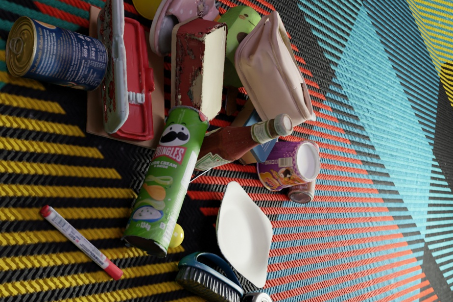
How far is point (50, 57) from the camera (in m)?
0.561
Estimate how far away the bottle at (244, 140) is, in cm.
74.2
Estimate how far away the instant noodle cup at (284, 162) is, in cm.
95.1
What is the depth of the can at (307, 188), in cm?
104.6
